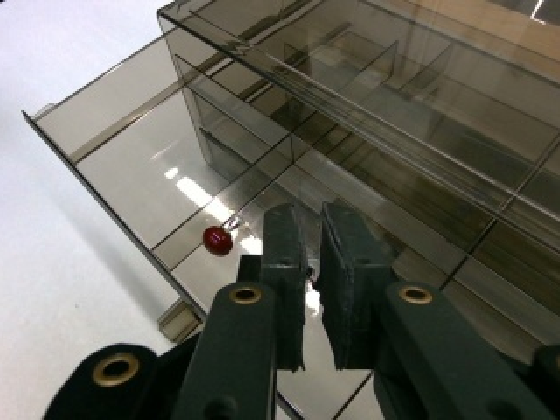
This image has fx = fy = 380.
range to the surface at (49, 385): 18.1 centimetres
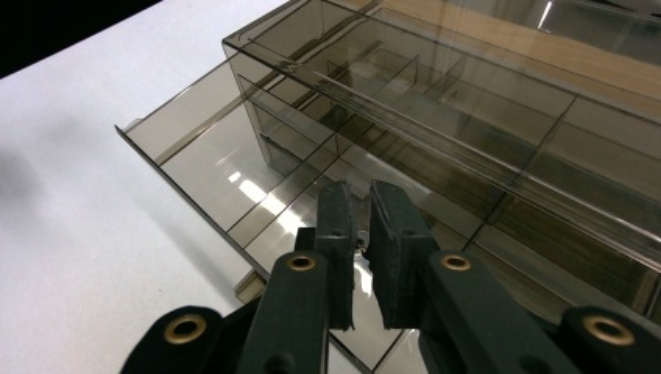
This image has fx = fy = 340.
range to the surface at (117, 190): 26.2 centimetres
